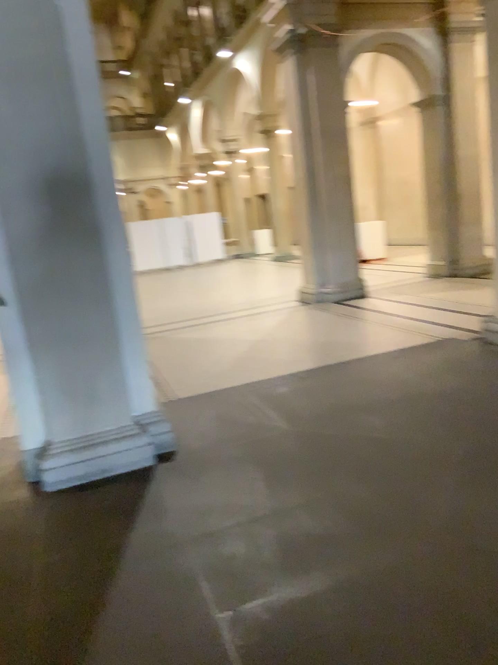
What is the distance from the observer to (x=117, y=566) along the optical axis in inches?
103

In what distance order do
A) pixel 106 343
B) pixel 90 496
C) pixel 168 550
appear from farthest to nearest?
pixel 106 343 > pixel 90 496 > pixel 168 550

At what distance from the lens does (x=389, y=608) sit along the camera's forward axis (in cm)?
214

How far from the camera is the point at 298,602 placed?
2.23m

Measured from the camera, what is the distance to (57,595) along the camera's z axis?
2473 millimetres

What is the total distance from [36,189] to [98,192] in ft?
1.31

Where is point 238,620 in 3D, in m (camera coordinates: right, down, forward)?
(-0.04, 1.16, 2.17)

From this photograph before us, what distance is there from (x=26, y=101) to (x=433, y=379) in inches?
144

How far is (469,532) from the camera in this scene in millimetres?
2539

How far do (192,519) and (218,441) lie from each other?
105 centimetres

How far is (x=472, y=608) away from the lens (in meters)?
2.09

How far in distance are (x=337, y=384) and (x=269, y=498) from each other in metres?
1.95

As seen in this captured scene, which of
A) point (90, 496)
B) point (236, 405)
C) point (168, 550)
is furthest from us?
point (236, 405)

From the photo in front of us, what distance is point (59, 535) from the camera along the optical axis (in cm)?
297

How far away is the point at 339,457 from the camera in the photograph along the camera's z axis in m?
3.47

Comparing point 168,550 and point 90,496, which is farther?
point 90,496

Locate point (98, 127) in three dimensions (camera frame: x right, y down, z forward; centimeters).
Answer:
(-96, -128, 356)

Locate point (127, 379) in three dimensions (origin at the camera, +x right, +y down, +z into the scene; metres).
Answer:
(-0.83, 0.37, 3.80)

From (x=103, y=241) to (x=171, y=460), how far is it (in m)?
1.52

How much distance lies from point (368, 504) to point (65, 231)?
240 cm

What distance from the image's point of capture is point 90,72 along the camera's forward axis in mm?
3477

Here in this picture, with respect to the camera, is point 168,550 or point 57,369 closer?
point 168,550
